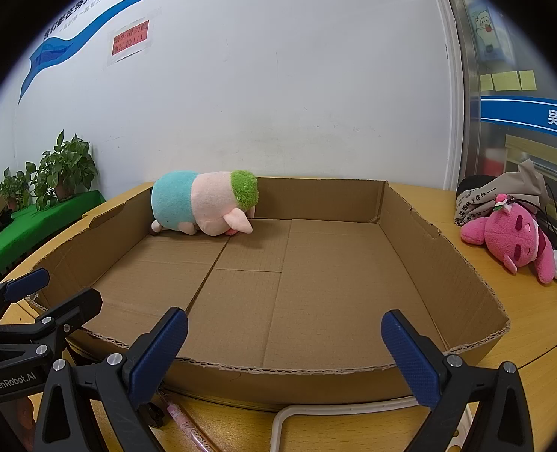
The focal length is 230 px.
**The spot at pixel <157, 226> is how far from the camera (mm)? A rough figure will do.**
361

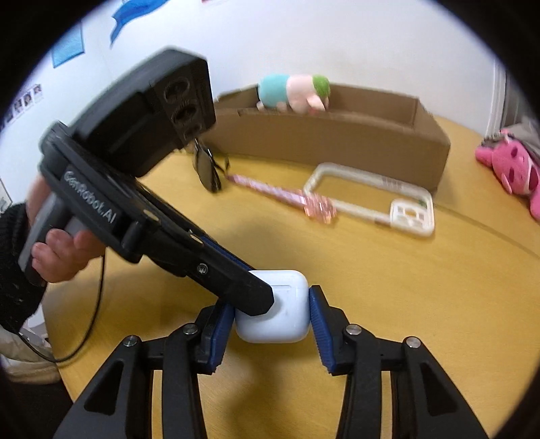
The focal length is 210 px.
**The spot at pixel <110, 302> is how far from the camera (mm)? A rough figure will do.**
155

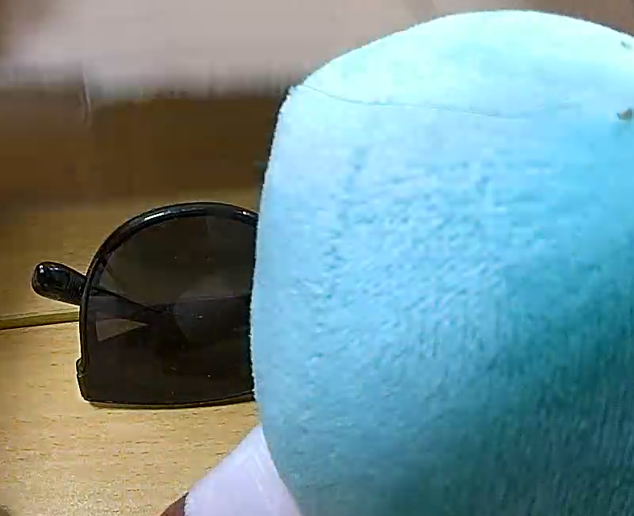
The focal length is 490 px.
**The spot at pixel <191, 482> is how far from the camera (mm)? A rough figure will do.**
108

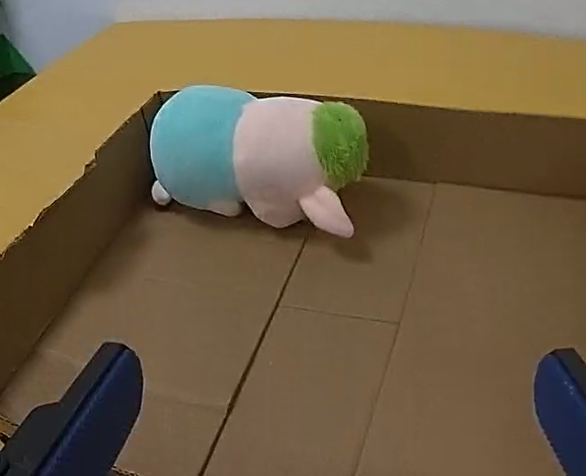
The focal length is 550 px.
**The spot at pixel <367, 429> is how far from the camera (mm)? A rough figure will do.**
315

